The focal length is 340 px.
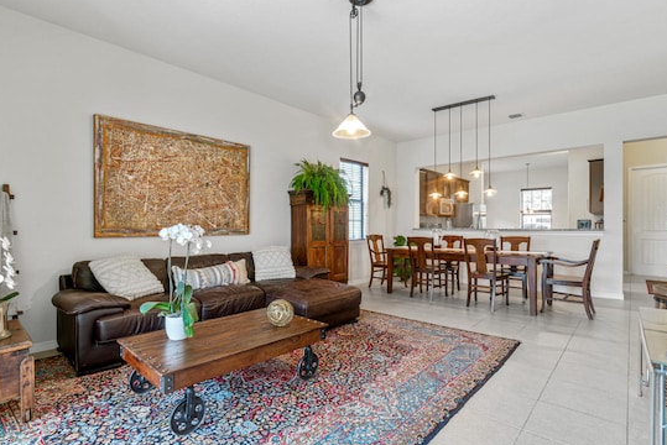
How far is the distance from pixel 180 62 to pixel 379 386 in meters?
3.94

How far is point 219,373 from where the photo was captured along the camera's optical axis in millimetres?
1927

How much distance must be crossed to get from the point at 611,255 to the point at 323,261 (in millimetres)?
4394

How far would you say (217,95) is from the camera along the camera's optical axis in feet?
14.6

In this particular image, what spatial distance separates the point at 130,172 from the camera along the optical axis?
3.63 metres

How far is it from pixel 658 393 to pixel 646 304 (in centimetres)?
419

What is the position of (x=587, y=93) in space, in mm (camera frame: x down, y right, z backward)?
(-1784, 3501, -4846)

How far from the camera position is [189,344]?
83.8 inches

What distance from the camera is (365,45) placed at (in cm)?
354

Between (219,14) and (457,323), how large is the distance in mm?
3957

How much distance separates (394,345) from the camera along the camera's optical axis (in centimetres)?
323

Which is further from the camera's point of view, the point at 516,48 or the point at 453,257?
the point at 453,257

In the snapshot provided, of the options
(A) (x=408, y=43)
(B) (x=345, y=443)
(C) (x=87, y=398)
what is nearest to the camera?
(B) (x=345, y=443)

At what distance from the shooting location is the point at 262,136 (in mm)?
5008

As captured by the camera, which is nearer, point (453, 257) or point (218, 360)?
point (218, 360)

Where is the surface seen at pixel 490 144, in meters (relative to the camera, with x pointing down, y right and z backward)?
(-1.44, 2.88, -6.40)

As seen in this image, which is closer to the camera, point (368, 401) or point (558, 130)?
point (368, 401)

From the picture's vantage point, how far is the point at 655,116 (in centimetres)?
498

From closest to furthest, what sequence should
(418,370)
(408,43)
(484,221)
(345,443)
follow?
(345,443)
(418,370)
(408,43)
(484,221)

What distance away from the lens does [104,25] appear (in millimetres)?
3207

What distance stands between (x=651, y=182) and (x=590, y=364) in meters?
6.32

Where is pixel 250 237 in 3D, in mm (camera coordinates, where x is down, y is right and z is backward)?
(222, -1173, -4829)

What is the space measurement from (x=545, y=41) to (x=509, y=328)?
2992 millimetres
